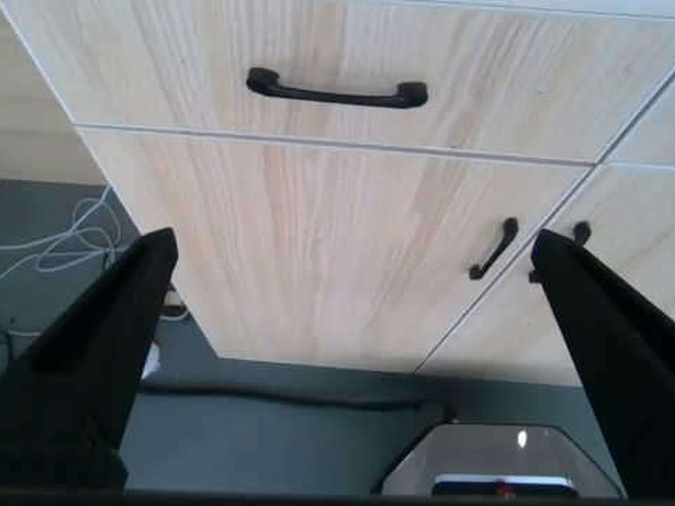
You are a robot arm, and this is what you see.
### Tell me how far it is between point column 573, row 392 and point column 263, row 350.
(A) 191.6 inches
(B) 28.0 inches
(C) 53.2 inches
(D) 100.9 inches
B

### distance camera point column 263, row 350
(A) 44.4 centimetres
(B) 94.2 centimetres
B

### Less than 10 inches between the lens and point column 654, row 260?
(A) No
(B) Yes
A

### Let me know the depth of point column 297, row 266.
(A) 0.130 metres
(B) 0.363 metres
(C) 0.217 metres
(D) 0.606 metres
D

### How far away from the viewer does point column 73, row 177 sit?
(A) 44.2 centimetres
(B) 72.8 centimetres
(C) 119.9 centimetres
C

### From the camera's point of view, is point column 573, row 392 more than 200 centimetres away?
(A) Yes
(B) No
B

